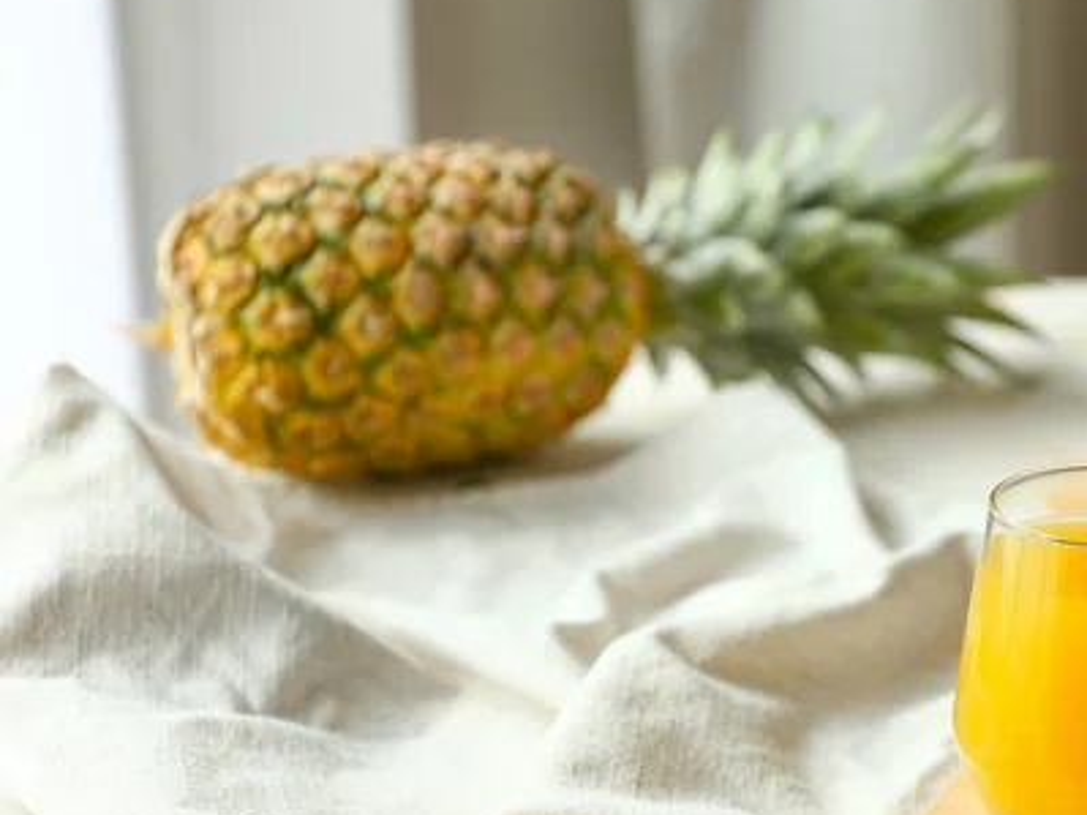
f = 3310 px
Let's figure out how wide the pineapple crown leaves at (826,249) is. approx. 0.4 feet
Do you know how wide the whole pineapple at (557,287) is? approx. 0.3 feet
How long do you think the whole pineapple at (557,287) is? approx. 1.1 feet
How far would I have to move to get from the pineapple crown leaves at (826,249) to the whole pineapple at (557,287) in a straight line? approx. 0.4 feet
